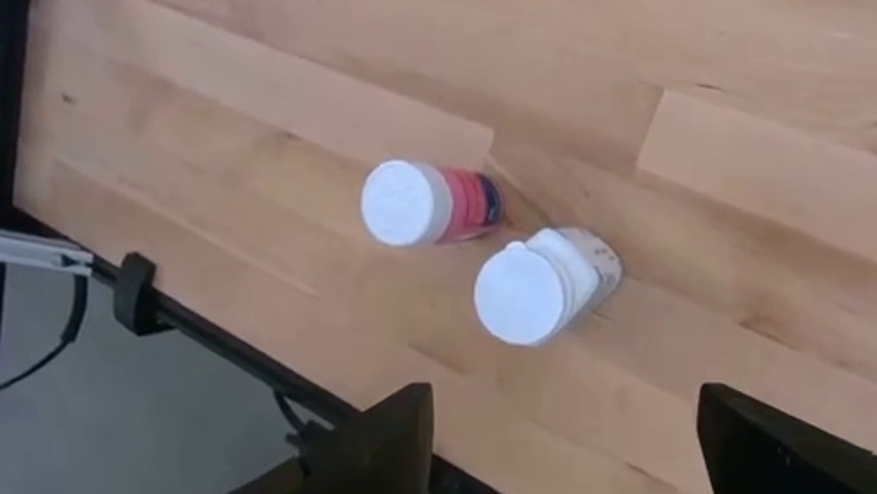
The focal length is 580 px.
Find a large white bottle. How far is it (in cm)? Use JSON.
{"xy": [540, 286], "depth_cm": 22.9}
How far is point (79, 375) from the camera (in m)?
1.821
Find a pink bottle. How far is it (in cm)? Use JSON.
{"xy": [423, 199], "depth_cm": 25.1}
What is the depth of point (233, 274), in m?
0.406
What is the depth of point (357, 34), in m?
0.340
